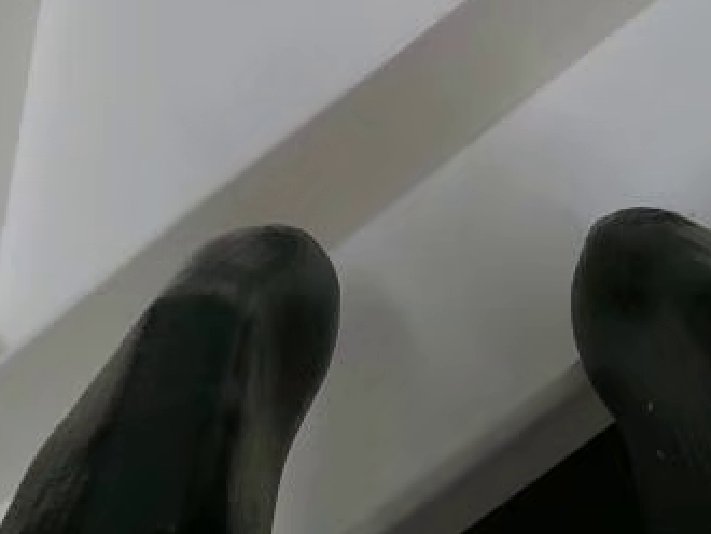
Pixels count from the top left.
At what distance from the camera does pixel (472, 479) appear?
4.0 inches
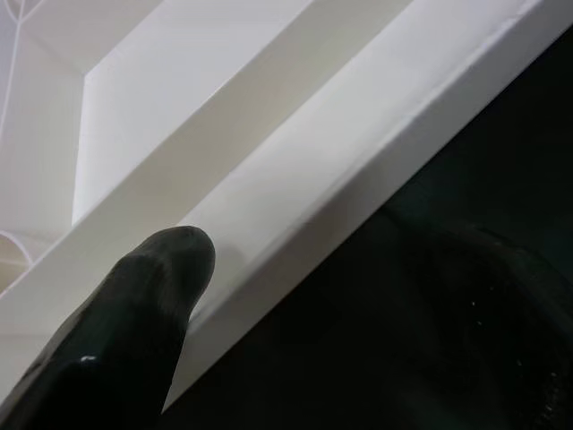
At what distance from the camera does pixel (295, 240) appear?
3.5 inches
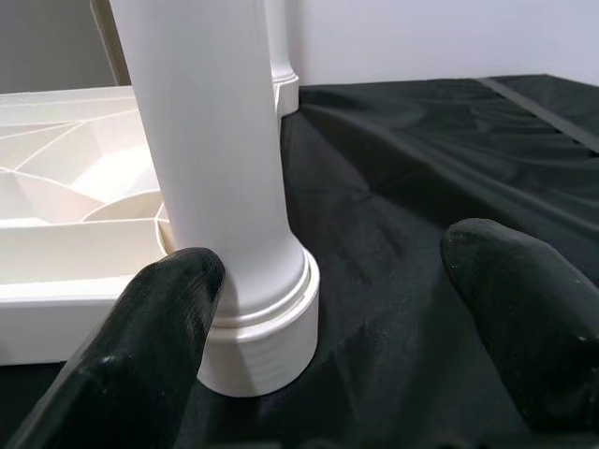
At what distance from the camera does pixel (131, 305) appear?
2.7 inches
